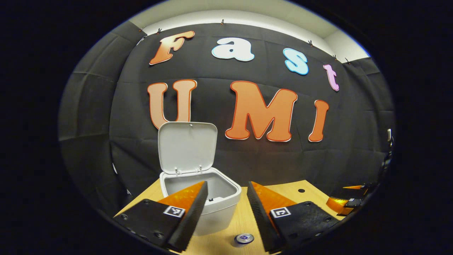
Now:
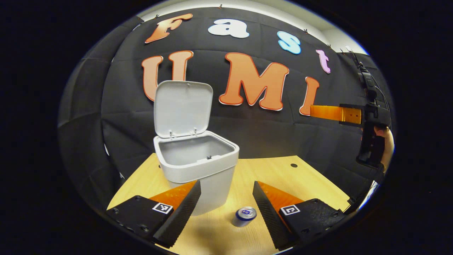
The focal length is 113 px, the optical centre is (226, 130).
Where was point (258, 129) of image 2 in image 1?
[265, 160]
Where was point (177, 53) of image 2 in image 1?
[181, 82]
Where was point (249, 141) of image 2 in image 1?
[256, 172]
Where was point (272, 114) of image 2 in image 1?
[280, 146]
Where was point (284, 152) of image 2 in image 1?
[292, 179]
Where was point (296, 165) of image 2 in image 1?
[304, 190]
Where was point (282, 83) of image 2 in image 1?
[290, 112]
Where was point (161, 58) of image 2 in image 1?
[166, 86]
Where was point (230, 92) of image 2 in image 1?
[236, 126]
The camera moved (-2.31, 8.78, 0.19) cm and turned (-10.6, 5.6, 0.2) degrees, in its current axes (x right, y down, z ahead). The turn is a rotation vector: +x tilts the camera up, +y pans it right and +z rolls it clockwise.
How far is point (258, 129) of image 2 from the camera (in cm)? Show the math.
Match in image 1: (265, 160)
Lens distortion: too large to triangulate
Estimated depth ≈ 67.0 cm
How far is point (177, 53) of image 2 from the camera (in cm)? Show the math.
Match in image 1: (181, 82)
Lens distortion: too large to triangulate
Estimated depth ≈ 41.1 cm
